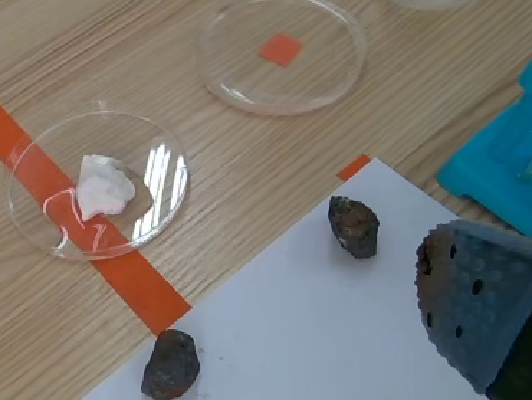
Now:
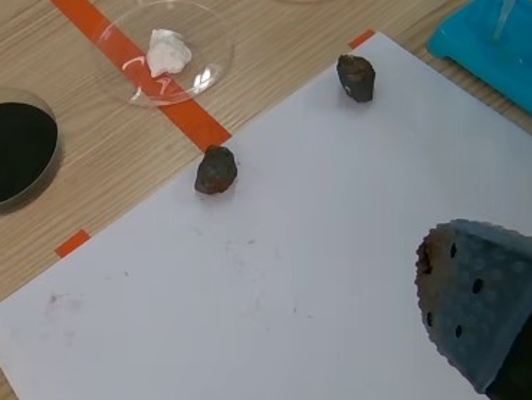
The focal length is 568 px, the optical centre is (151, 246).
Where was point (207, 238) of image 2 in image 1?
out of view
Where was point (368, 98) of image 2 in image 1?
[371, 253]
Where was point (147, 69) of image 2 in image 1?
[76, 210]
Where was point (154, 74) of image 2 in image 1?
[86, 216]
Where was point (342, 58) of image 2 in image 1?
[335, 201]
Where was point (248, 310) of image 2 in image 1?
out of view
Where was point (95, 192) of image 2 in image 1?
[3, 392]
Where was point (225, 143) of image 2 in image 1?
[181, 319]
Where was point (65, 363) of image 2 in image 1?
out of view
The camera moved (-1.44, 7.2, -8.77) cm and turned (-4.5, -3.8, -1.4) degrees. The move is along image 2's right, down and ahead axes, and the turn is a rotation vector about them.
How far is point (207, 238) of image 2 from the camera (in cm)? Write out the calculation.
Match in image 1: out of view, so can't triangulate
Estimated depth: about 30.5 cm
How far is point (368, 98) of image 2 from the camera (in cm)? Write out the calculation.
Match in image 1: (371, 253)
Lens distortion: small
Corrected for the turn = (371, 253) rotated by (4.5, 3.8, 1.4) degrees = (416, 214)
Parallax in y = 214 - 98 = 116 px
Pixels from centre = 214 - 246 = -32 px
Depth = (focal length * move down - pixels from centre * move ahead) / parallax = (568 * 7.2 - (-32) * (-8.77)) / 116 = (4089.6 - 280.64) / 116 = 3808.96 / 116 = 32.8 cm
